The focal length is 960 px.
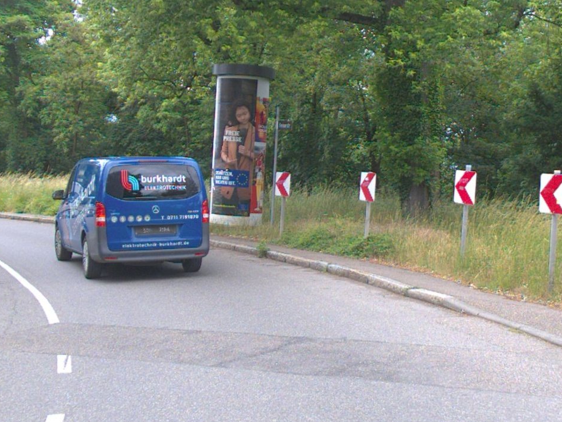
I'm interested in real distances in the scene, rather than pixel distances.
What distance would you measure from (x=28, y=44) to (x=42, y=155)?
5.14m

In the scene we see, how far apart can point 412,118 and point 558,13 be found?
4279 mm

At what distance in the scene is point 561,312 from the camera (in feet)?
34.6

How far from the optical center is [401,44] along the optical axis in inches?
776

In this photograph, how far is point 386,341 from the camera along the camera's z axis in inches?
368

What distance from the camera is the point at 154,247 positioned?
14.7 meters

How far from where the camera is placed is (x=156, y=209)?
1472 cm

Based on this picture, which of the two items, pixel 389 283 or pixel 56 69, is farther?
pixel 56 69

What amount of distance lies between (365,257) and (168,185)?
4.19 m

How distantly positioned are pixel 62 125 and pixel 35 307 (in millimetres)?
33509

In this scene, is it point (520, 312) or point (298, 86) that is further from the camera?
point (298, 86)

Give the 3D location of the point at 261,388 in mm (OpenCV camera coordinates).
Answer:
(-143, 1288, 7377)

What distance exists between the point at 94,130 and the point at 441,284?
43.5 m

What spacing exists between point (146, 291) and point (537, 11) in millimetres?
8761

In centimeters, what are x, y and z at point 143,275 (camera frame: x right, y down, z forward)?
(-222, 99, 1583)

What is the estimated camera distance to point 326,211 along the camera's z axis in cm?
2291

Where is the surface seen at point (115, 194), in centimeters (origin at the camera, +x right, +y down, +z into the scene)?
(-245, -23, 1451)

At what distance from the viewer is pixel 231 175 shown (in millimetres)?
24667

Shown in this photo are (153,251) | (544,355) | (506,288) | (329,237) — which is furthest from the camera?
(329,237)

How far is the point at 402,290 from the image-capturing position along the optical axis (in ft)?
42.6

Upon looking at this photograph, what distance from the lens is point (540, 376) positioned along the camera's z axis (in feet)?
24.8

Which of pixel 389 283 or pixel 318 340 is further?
pixel 389 283

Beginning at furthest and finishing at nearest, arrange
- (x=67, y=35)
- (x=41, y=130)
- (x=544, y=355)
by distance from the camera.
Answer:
(x=41, y=130)
(x=67, y=35)
(x=544, y=355)
